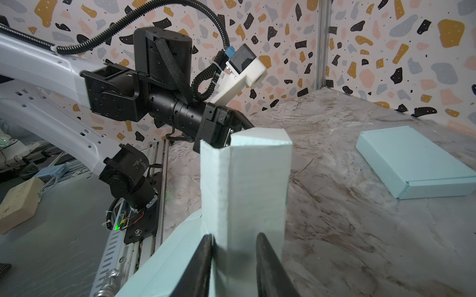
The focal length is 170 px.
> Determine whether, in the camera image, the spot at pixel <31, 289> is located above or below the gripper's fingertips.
The spot at pixel <31, 289> appears below the gripper's fingertips in the camera image.
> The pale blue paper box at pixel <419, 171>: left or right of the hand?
Compared with the jaws, the pale blue paper box at pixel <419, 171> is off to the right.
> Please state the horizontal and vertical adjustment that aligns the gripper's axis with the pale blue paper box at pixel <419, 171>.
The alignment correction needed for the pale blue paper box at pixel <419, 171> in the gripper frame is 32.5 cm to the right and 8.0 cm down.
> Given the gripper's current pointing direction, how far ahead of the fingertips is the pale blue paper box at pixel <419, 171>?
The gripper's remaining advance to be level with the pale blue paper box at pixel <419, 171> is 17.7 cm.
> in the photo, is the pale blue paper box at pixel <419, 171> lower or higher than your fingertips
The pale blue paper box at pixel <419, 171> is higher in the photo.
